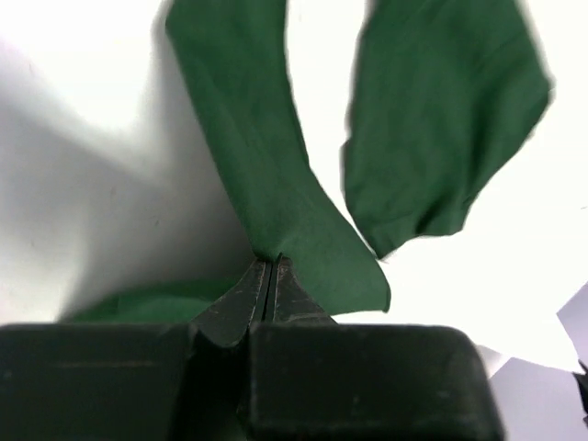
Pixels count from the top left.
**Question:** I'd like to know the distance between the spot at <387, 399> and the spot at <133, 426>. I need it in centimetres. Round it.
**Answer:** 2

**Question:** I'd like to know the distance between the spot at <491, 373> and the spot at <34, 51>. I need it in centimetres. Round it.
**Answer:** 86

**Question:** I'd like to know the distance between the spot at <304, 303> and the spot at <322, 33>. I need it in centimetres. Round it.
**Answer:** 18

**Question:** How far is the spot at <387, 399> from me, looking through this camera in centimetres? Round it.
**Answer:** 3

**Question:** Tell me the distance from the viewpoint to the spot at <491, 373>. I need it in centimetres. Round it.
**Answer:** 72

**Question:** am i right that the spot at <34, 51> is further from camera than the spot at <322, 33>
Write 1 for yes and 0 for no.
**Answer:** 0

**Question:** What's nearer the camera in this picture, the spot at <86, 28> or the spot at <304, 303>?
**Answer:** spot at <304, 303>

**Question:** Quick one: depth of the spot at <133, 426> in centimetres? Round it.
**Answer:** 3

